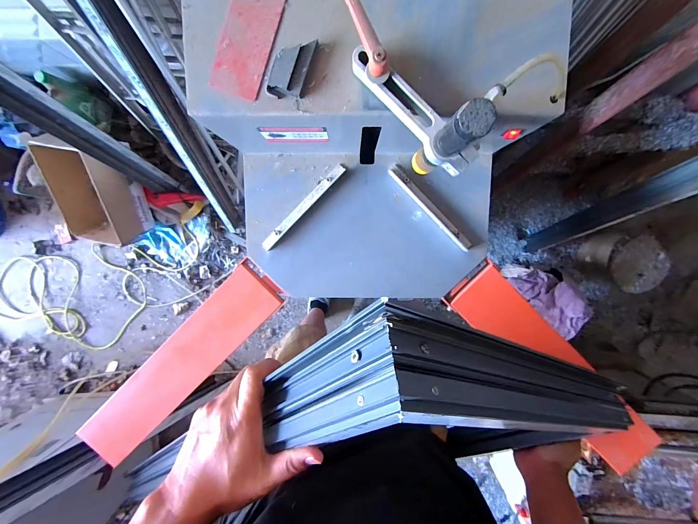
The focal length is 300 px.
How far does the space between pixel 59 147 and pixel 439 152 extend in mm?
1427

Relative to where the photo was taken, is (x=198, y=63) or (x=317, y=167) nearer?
(x=198, y=63)

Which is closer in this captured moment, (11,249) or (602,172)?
(602,172)

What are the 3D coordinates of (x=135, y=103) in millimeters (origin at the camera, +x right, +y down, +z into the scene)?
(-737, -545, 1020)

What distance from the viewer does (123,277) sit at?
4.577 ft

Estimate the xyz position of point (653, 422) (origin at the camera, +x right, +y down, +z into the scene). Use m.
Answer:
(0.891, 0.469, 0.866)

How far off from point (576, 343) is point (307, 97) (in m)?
1.754

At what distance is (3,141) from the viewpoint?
3.789ft

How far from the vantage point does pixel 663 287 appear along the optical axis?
1.450 metres

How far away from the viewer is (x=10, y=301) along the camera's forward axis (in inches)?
57.07

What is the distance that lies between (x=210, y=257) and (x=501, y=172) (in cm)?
129.0

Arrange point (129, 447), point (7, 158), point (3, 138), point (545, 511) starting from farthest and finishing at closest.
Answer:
point (7, 158) → point (3, 138) → point (129, 447) → point (545, 511)

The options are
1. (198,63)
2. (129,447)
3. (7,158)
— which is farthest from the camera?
(7,158)

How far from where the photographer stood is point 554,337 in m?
0.622

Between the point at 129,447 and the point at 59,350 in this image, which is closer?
the point at 129,447

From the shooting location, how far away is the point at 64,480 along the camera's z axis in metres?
0.858

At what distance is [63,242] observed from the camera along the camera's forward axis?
1.373m

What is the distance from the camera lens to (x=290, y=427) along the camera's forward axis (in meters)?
0.297

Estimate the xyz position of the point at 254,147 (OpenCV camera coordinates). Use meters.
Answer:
(-0.188, -0.227, 0.588)

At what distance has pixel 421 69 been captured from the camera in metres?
0.385

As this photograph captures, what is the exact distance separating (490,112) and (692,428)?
1200 millimetres

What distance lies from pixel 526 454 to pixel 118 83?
1.453m

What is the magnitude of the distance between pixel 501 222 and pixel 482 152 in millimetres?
903
